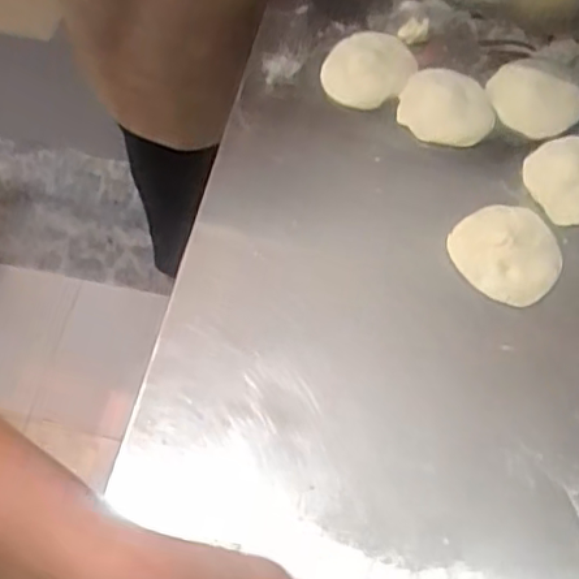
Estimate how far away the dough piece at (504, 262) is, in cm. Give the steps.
Endpoints: (447, 255), (562, 255)
Actual size ~ 9.5 cm
Apparent size = 562 - 447 = 115 px
Focal length ~ 730 px
Depth = focal length * actual size / apparent size = 730 * 9.5 / 115 = 60.3 cm
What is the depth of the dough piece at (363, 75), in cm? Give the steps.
Endpoints: (320, 68), (418, 68)
Actual size ~ 9.3 cm
Apparent size = 418 - 320 = 98 px
Depth = focal length * actual size / apparent size = 730 * 9.3 / 98 = 69.3 cm
